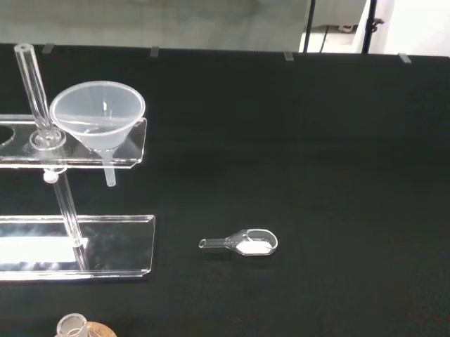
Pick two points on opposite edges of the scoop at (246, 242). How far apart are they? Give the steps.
Physical size ≈ 10.8 cm
Opposite edges: (199, 242), (278, 242)
Apparent size = 278 − 199 = 79 px
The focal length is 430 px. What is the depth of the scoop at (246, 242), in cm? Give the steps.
Depth = focal length × physical size ÷ apparent size = 430 × 10.8 ÷ 79 = 58.8 cm
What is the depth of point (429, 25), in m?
1.27
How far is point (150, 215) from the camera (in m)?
0.62
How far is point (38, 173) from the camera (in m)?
0.67
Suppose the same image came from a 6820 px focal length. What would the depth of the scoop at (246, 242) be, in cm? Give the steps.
Depth = focal length × physical size ÷ apparent size = 6820 × 10.8 ÷ 79 = 932.4 cm
